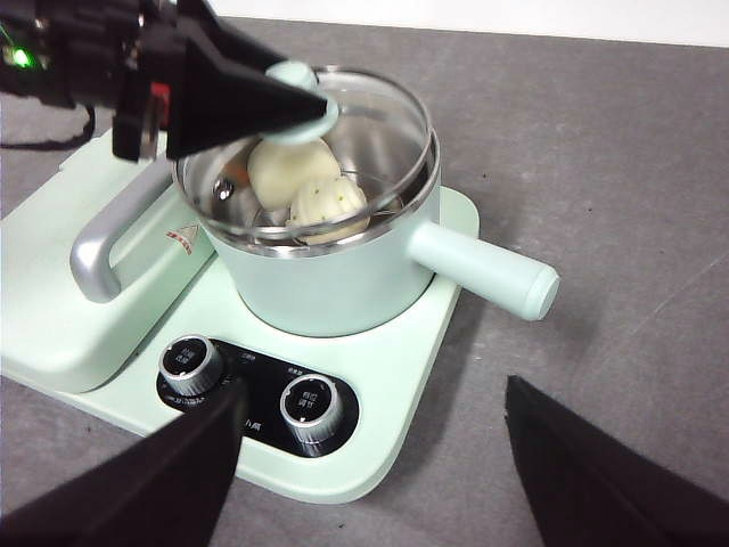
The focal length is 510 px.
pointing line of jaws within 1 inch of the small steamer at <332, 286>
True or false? false
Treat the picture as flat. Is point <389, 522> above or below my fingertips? below
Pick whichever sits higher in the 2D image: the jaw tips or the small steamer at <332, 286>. the small steamer at <332, 286>
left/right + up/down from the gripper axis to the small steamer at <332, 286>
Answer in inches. 1.0 inches left; 1.7 inches down
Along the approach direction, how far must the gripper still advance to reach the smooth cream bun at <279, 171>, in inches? 9.8 inches
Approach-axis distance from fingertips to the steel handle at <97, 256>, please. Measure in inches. 7.7 inches
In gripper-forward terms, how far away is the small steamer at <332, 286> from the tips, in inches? 6.8 inches
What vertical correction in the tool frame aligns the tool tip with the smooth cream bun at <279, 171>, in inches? 0.4 inches up
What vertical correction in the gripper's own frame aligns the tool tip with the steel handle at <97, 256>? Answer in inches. 1.4 inches down
